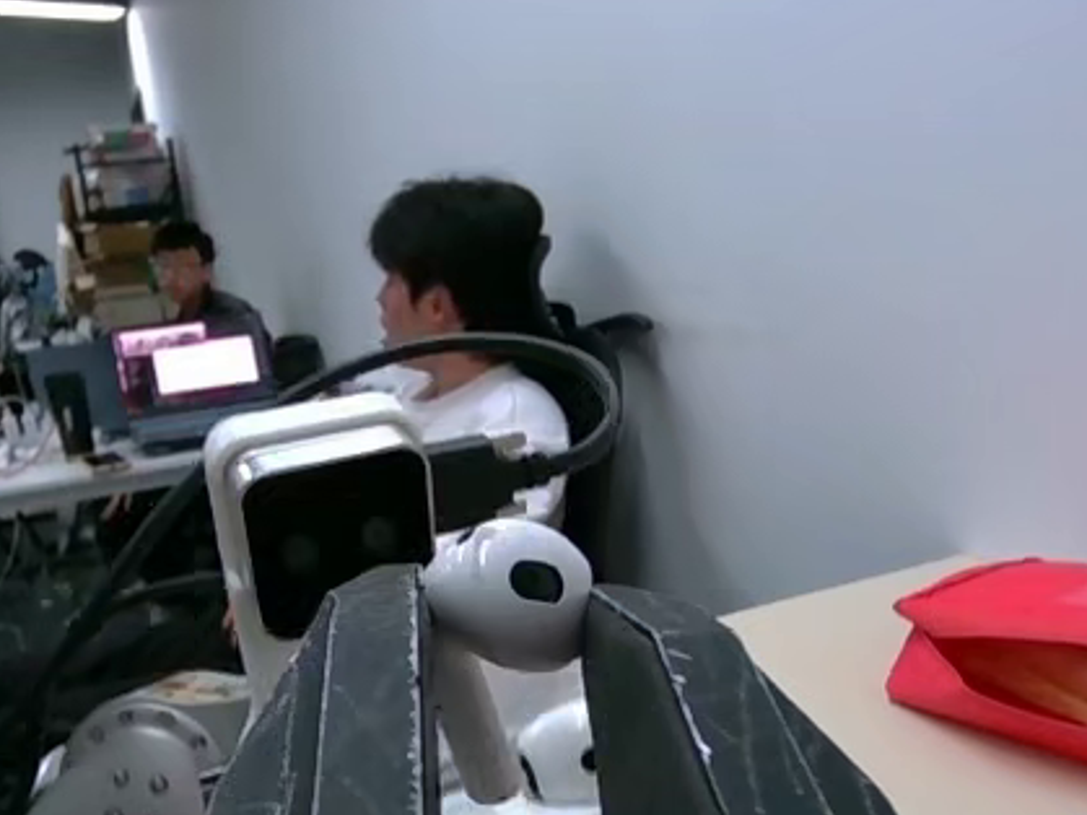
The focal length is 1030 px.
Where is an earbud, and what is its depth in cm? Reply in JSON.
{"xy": [509, 585], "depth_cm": 9.9}
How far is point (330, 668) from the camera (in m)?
0.076
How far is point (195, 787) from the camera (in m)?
0.289
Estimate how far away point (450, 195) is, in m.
1.228
